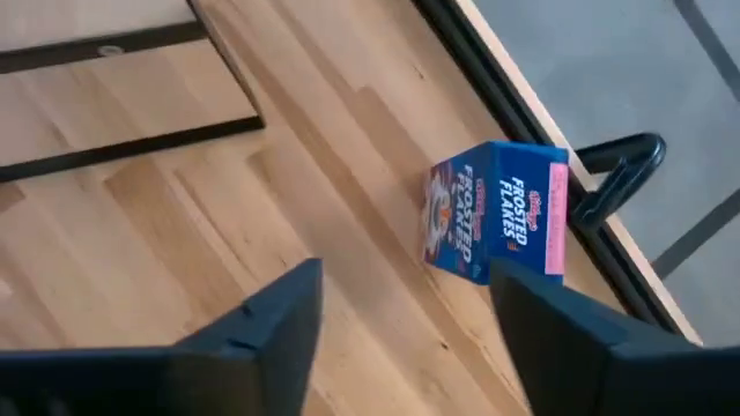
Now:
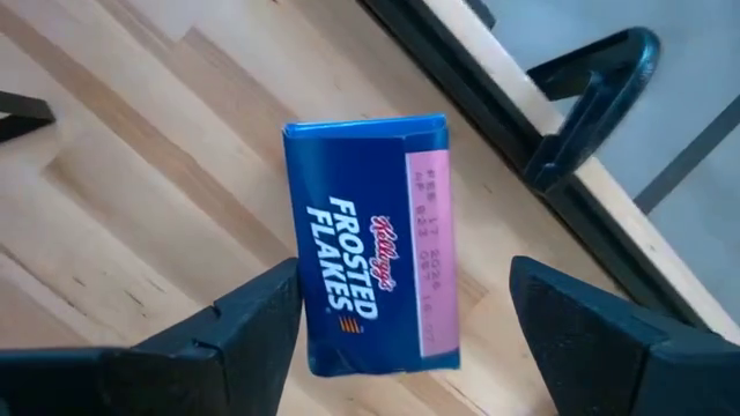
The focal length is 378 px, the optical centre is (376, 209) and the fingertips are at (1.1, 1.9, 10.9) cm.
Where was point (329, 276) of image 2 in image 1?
[505, 217]
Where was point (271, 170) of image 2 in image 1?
[399, 185]
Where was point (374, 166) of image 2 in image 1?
[533, 166]
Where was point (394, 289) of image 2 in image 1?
[536, 230]
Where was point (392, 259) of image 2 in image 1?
[537, 214]
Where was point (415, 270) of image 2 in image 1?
[548, 224]
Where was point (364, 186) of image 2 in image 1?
[528, 175]
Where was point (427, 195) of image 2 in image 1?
[557, 186]
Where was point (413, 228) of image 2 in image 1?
[549, 201]
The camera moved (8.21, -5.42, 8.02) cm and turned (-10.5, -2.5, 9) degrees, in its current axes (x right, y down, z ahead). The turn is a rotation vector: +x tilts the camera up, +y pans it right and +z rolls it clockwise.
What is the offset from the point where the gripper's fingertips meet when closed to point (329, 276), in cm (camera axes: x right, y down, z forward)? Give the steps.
Same point in image 1: (505, 217)
Lens distortion: small
Without the rotation = (505, 217) rotated by (10.5, 2.5, -9) degrees = (520, 125)
Parallax in x = 520 - 329 = 191 px
Pixels from centre = 520 - 376 = 144 px
Depth = (focal length · move right - pixels from centre · move ahead) / parallax = (378 · 8.21 - 144 · 8.02) / 191 = (3103.38 - 1154.88) / 191 = 1948.5 / 191 = 10.2 cm
Right of the camera = (x - centre x) · depth / focal length = (329 - 376) · 10.2 / 378 = -1.3 cm
Down from the camera = (y - centre y) · depth / focal length = (276 - 209) · 10.2 / 378 = 1.8 cm
From the fingertips = (right, down, depth) - fingertips = (-1.3, 1.8, 10.2) - (1.1, 1.9, 10.9) = (-2.4, -0.1, -0.7) cm
Between the fingers? maybe
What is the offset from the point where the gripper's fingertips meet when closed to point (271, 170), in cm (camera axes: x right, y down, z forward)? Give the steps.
Same point in image 1: (399, 185)
Lens distortion: small
Without the rotation = (399, 185) rotated by (10.5, 2.5, -9) degrees = (407, 109)
Parallax in x = 407 - 271 = 136 px
Pixels from centre = 407 - 376 = 31 px
Depth = (focal length · move right - pixels from centre · move ahead) / parallax = (378 · 8.21 - 31 · 8.02) / 136 = (3103.38 - 248.62) / 136 = 2854.76 / 136 = 21.0 cm
Right of the camera = (x - centre x) · depth / focal length = (271 - 376) · 21.0 / 378 = -5.8 cm
Down from the camera = (y - centre y) · depth / focal length = (170 - 209) · 21.0 / 378 = -2.2 cm
From the fingertips = (right, down, depth) - fingertips = (-5.8, -2.2, 21.0) - (1.1, 1.9, 10.9) = (-6.9, -4.1, 10.1) cm
Between the fingers? no
